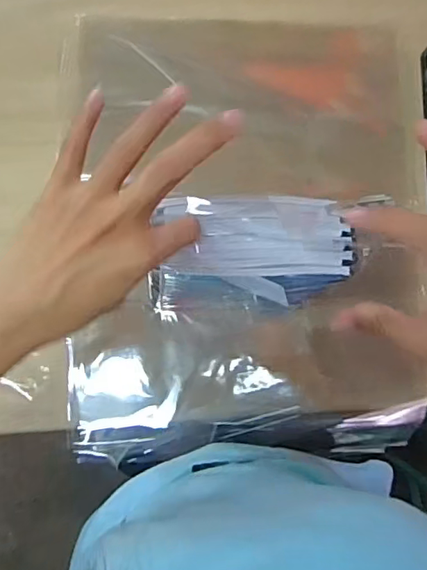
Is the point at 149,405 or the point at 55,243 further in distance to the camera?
the point at 149,405

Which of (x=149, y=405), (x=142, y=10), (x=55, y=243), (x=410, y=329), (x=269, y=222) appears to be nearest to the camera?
(x=55, y=243)

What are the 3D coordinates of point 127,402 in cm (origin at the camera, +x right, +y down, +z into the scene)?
(-10.0, 13.4, 59.9)

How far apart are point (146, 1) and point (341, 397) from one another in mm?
556

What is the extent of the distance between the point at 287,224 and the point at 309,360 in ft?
0.885

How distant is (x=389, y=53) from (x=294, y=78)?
118 mm

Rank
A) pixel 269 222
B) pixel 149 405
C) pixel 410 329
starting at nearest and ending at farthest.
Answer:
pixel 410 329 < pixel 269 222 < pixel 149 405

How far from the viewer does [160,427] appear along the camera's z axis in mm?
596

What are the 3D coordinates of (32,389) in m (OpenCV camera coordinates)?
(-0.203, 0.117, 0.576)

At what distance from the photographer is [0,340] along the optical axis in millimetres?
269

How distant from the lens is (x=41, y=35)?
0.647 m

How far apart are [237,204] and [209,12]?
40.8cm

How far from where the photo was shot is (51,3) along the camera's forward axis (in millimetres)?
658

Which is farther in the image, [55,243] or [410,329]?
[410,329]

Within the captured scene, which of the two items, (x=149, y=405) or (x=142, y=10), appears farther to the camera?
(x=142, y=10)

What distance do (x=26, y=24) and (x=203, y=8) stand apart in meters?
0.229

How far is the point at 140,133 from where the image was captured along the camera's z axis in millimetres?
281

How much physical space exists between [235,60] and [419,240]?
46.2 cm

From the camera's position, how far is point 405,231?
0.303 m

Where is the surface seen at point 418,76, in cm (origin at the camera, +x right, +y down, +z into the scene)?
(25.0, -25.8, 68.5)

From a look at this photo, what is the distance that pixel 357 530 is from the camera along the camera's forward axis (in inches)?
10.33

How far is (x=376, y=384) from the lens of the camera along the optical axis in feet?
2.081

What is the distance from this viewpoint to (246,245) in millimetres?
420
